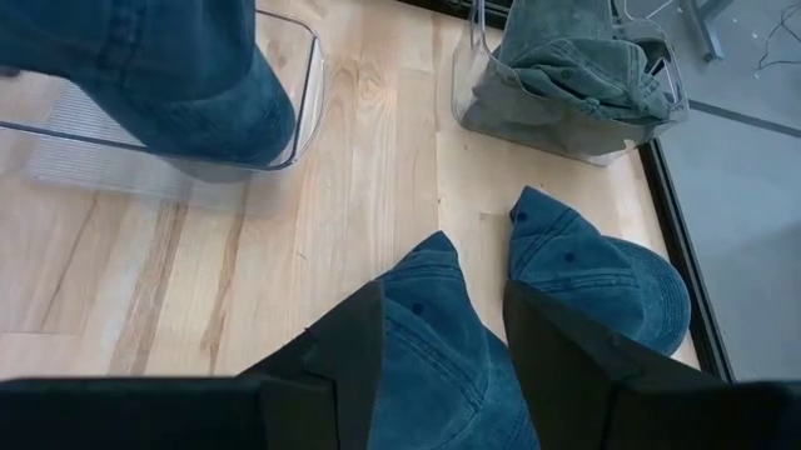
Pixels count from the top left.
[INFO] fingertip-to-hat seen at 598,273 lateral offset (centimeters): 17.0 to the right
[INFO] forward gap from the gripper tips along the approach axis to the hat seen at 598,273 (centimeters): 23.6
